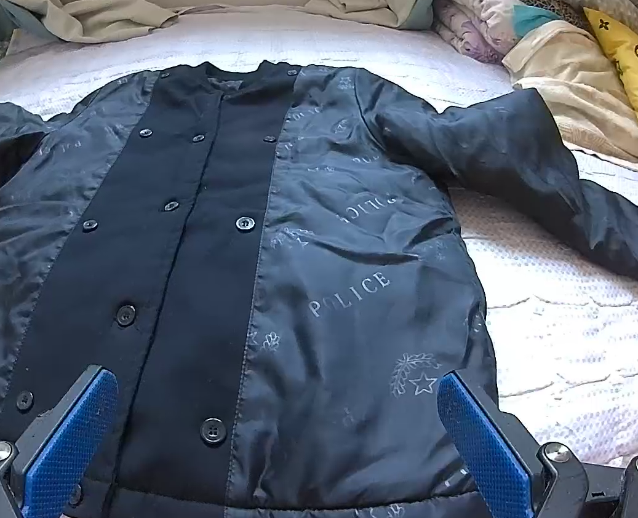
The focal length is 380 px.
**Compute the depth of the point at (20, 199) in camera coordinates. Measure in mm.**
301 mm

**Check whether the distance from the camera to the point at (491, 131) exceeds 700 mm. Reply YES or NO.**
NO

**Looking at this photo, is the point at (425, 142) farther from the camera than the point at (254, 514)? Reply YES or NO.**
YES

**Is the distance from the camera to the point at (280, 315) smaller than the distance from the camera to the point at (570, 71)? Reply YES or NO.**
YES

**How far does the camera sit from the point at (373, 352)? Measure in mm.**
219 mm

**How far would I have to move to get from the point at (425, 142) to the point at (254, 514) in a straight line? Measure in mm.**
323 mm

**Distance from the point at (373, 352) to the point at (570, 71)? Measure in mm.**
672 mm

